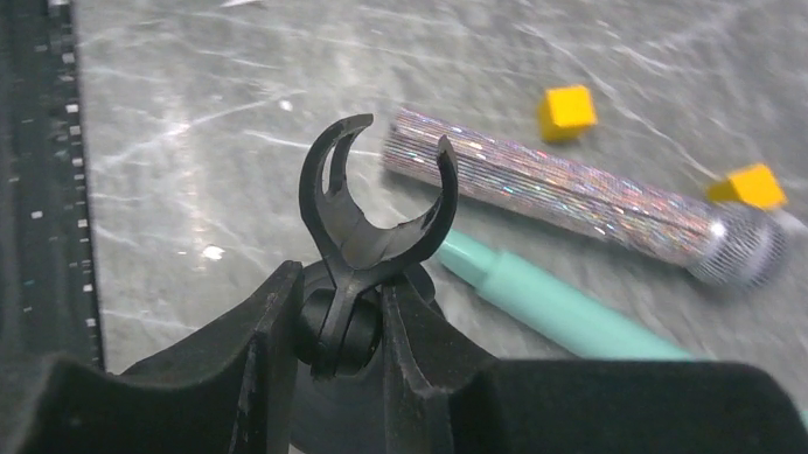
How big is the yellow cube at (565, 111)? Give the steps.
Actual size ≈ 3.1 cm
Edge pixels: (562, 88), (570, 138)
Size in pixels = √((570 - 562)² + (138 - 88)²) = 51 px
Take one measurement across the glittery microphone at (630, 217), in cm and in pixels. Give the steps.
Actual size ≈ 22.0 cm
Edge pixels: (385, 148), (779, 259)
Size in pixels = √((779 - 385)² + (259 - 148)²) = 409 px
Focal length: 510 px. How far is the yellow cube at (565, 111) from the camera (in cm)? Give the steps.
Distance = focal length × actual size / size in pixels = 510 × 3.1 / 51 = 31.0 cm
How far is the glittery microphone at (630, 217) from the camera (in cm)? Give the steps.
Distance = focal length × actual size / size in pixels = 510 × 22.0 / 409 = 27.4 cm
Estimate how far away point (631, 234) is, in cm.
28.1
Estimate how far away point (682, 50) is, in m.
0.347
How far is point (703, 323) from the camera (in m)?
0.304
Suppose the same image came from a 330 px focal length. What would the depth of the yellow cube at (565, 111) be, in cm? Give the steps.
Distance = focal length × actual size / size in pixels = 330 × 3.1 / 51 = 20.1 cm
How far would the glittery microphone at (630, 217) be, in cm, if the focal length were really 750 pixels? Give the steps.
Distance = focal length × actual size / size in pixels = 750 × 22.0 / 409 = 40.3 cm
